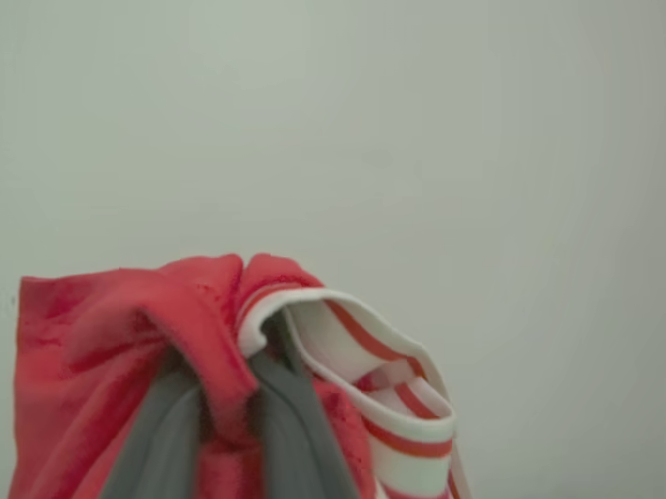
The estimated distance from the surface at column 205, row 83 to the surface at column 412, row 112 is 22.2 centimeters.
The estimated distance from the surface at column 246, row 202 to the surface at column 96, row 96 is 17.7 centimeters.
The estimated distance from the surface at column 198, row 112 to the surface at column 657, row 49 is 54.2 centimeters.
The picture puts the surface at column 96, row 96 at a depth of 41.0 centimeters.
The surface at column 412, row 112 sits 52.4 centimeters from the camera.
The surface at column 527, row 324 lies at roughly 62.2 centimeters from the camera.
